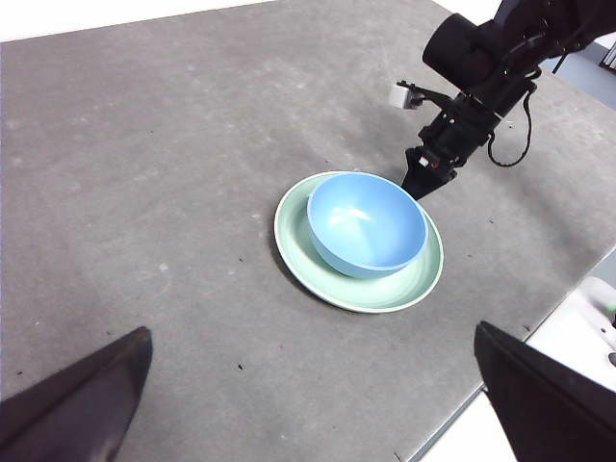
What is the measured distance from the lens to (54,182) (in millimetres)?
503

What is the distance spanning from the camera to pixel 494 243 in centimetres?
57.1

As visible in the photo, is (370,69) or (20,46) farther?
(370,69)

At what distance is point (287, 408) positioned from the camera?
388mm

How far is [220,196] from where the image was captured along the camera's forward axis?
0.535m

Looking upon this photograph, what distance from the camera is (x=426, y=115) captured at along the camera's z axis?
2.428ft

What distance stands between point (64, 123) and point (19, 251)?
0.678 ft

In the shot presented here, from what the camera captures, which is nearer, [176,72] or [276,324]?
[276,324]

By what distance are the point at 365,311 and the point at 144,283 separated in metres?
0.224

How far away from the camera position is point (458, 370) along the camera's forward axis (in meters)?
0.443

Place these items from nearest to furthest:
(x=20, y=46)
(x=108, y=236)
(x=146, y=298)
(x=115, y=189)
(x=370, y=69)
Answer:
(x=146, y=298) < (x=108, y=236) < (x=115, y=189) < (x=20, y=46) < (x=370, y=69)

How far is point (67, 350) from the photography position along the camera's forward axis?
1.262ft

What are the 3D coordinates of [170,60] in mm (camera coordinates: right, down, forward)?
(-232, -275, 705)

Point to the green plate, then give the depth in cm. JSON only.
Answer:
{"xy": [292, 237], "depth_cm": 50.1}

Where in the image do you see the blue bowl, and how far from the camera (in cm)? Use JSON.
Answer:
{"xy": [366, 222], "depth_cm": 53.9}

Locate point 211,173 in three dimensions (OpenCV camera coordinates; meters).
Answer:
(-0.133, -0.074, 0.559)

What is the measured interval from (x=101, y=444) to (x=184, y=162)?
498 mm

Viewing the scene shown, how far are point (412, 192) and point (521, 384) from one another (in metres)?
0.491

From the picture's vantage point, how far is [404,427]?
0.396 metres
